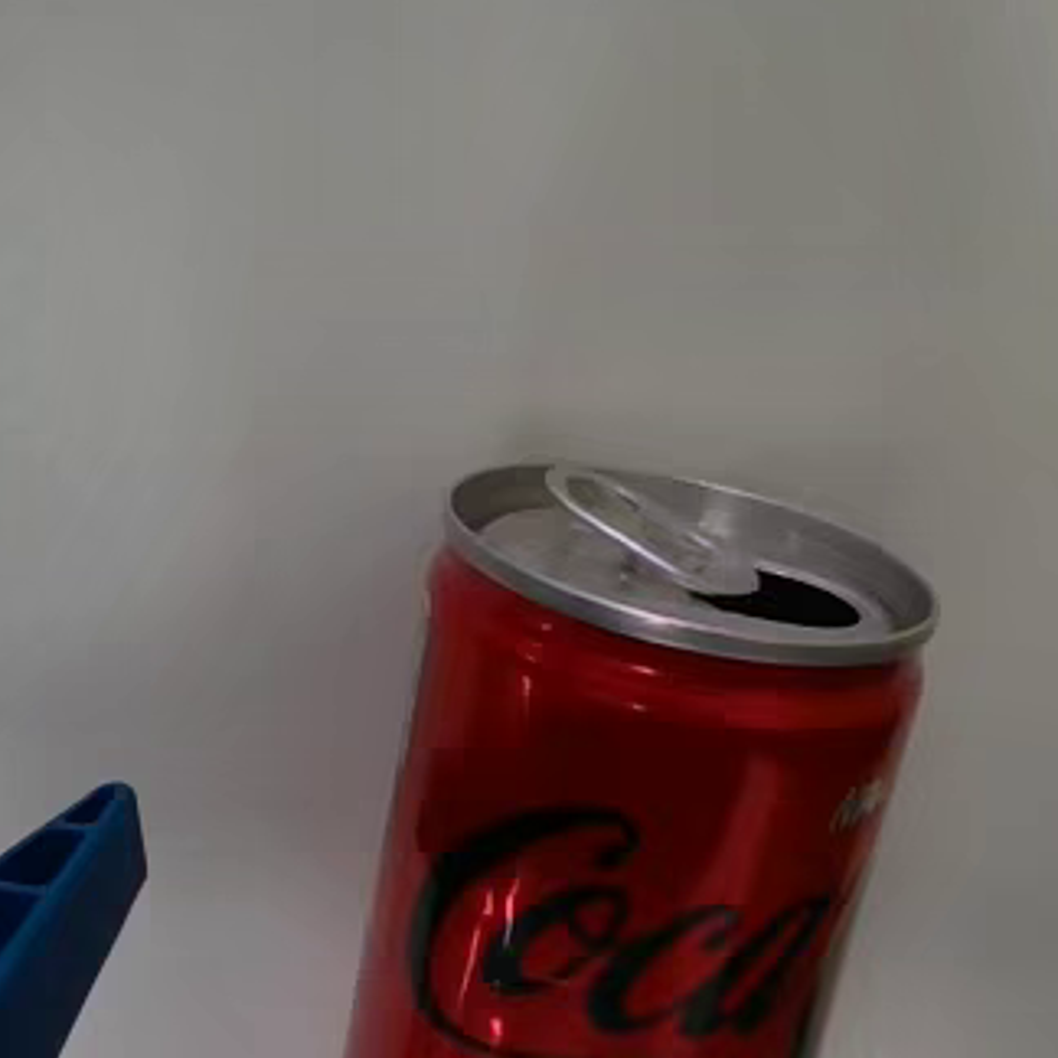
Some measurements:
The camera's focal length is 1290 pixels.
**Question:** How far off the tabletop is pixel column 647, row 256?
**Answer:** 0.00 m

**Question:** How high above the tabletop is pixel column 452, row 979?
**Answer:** 0.05 m

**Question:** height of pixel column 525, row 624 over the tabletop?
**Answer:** 0.05 m

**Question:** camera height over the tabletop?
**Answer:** 0.15 m

